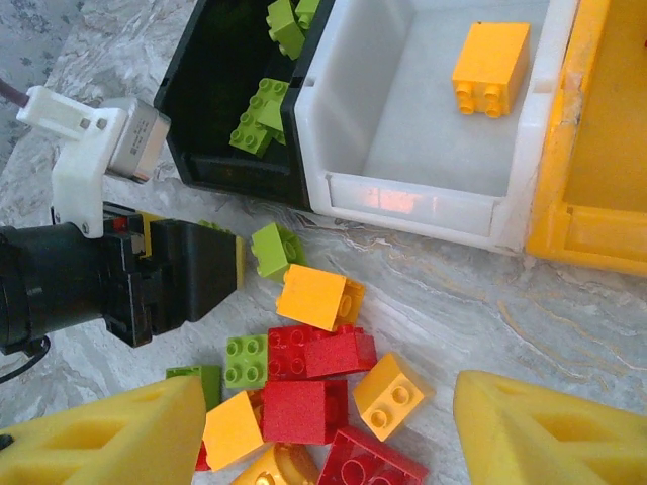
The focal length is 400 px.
Query: What is the distance between the white bin near (x=405, y=197) and the spot at (x=311, y=155), measured point to point?
Result: 5.8 centimetres
Query: What's the depth of the spot at (x=466, y=55) in this frame?
Result: 22.4 centimetres
Query: Estimate how far from the lens the white bin near (x=405, y=197) is.
Result: 20.7 centimetres
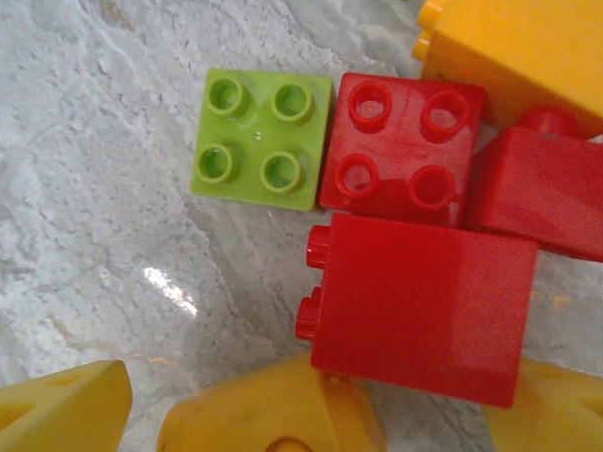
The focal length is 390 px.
Query: What is the distance between the spot at (x=51, y=384) and the green brick near (x=263, y=139), measured point to point?
Result: 6.8 centimetres
Query: What's the depth of the orange-yellow brick near (x=523, y=54) in this frame?
Result: 7.1 centimetres
Query: Estimate how far from the lens the green brick near (x=263, y=139) is.
Result: 9.2 centimetres
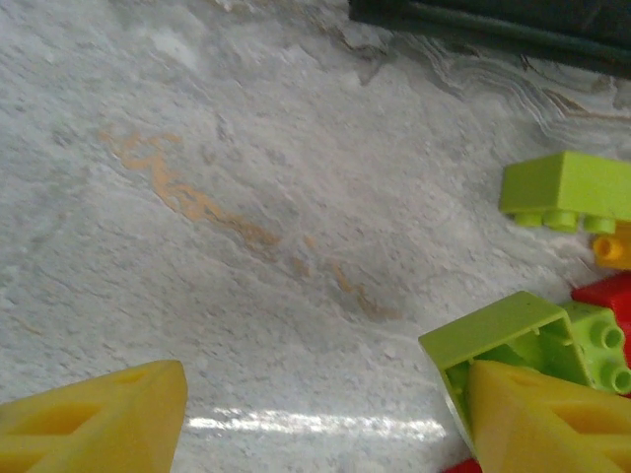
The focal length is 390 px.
Query: What is the distance between the spot at (x=107, y=453) and the spot at (x=95, y=201), measured point to point?
Result: 9.3 centimetres
Query: What's the depth of the spot at (x=194, y=33) in this frame?
Result: 13.5 centimetres
Query: Estimate how far from the lens the spot at (x=95, y=201) is.
Result: 13.0 centimetres
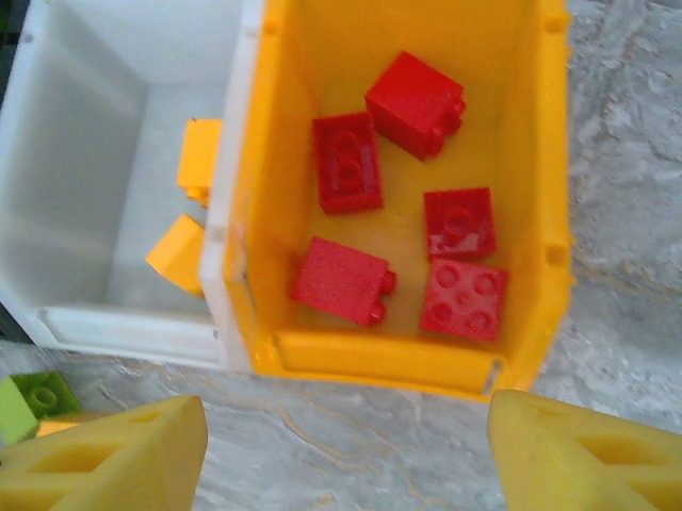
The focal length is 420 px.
Query: What is the distance between the red bricks near (x=347, y=160) and the orange bin near (x=548, y=213), measured point to point?
Result: 10.5 centimetres
Query: What's the depth of the orange bin near (x=548, y=213) in this frame?
Result: 14.1 centimetres
Query: Estimate how far from the lens the spot at (x=471, y=176) is.
Result: 22.4 centimetres
